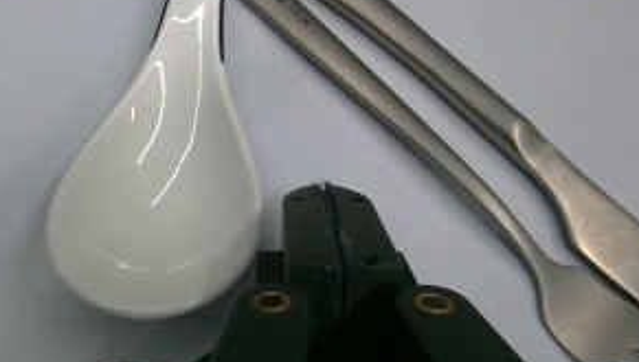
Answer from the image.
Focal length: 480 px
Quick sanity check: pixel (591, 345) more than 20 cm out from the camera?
nope
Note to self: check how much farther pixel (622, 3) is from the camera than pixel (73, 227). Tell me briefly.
It's 8.1 cm deeper.
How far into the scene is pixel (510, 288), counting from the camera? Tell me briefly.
Pixel (510, 288) sits about 12.2 cm away.
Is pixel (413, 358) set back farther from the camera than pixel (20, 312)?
nope
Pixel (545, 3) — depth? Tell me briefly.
17.6 cm from the camera.
